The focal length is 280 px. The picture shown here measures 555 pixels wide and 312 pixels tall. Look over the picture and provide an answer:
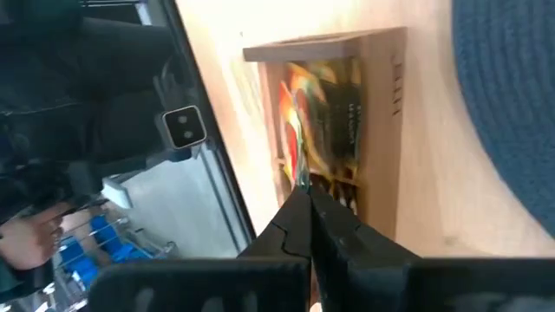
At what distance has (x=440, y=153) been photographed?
173 millimetres

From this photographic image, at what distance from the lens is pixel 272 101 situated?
18.1cm

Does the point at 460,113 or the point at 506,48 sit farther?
the point at 460,113

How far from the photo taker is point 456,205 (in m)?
0.178

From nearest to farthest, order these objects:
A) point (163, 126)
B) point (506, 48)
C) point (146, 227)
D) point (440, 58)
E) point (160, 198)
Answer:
1. point (506, 48)
2. point (440, 58)
3. point (163, 126)
4. point (160, 198)
5. point (146, 227)

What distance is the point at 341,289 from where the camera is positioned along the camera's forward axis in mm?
62

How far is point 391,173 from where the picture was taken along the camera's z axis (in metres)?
0.182

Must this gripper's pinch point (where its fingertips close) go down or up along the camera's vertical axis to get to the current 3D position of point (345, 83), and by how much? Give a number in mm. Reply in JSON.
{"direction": "up", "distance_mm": 53}

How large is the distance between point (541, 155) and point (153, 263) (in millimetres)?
181

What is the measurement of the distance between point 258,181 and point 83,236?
4.736 meters

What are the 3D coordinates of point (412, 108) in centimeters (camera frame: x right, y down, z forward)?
(8.4, -2.9, 17.4)

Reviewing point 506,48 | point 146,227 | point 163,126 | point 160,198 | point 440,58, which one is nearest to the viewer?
point 506,48

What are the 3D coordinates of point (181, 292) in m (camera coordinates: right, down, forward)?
(-0.012, 0.017, 0.036)

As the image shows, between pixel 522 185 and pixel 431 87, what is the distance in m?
0.071

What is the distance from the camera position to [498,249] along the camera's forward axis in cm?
17.0

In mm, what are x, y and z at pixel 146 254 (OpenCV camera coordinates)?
(-1706, 1285, 3648)

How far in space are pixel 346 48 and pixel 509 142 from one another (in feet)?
0.336

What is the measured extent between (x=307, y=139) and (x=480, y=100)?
0.308 ft

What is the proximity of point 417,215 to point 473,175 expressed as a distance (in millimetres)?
49

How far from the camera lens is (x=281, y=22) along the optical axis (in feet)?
0.712

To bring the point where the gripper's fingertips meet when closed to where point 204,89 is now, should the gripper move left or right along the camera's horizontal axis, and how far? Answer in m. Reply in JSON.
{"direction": "left", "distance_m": 0.096}

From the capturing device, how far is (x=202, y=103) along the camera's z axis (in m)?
0.328

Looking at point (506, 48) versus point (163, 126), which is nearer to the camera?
point (506, 48)

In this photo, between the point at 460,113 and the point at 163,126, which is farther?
the point at 163,126

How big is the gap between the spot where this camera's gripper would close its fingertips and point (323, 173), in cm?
5.4

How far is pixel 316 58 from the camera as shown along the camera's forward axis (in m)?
0.132

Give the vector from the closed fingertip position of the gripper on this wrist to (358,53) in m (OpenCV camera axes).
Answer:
(0.025, -0.064, 0.015)
